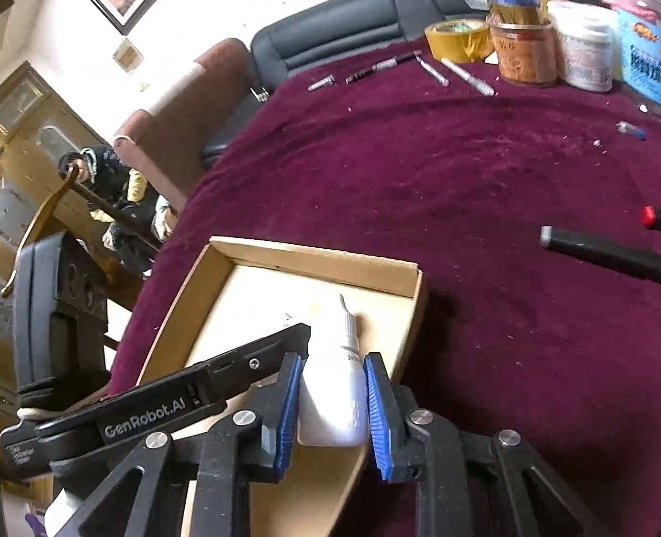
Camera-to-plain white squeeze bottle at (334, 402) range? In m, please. 0.094 m
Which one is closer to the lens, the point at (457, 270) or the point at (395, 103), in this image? the point at (457, 270)
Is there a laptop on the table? No, there is no laptop on the table.
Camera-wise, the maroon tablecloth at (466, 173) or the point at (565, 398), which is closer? the point at (565, 398)
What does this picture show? A black gripper with blue pads holds a small white bottle over an open cardboard box on a table covered with a maroon cloth, with pens, tape and jars further back.
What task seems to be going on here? Moving a small bottle into or out of a box
